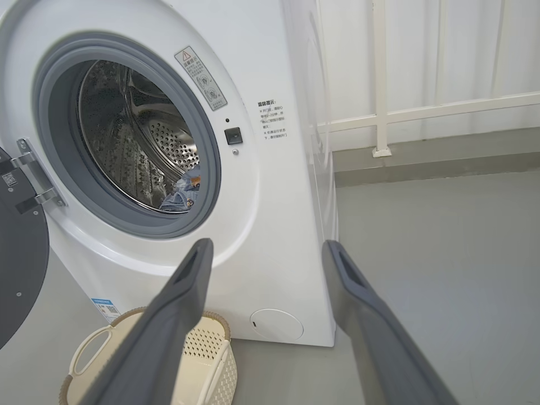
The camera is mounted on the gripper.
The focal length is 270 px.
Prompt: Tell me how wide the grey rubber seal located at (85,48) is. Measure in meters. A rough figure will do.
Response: 0.34 meters.

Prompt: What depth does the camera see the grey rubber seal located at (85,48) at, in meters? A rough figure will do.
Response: 0.37 meters.

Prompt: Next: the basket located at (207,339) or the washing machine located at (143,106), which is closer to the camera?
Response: The basket.

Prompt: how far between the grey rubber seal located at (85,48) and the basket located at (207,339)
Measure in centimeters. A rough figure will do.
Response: 56 centimeters.

